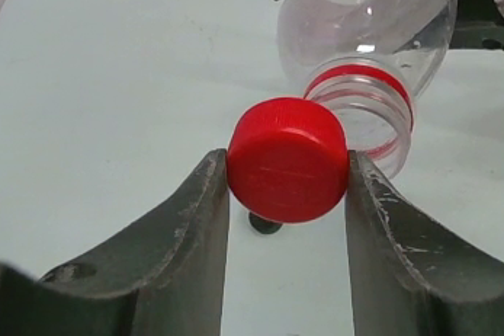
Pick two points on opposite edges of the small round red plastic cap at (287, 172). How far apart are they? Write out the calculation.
True size ≈ 3.5 cm
Endpoints: (287, 98), (287, 223)
Size in the image = 223 - 98 = 125 px
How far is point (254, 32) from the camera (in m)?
0.59
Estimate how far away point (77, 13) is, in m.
0.68
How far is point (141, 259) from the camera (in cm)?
8.1
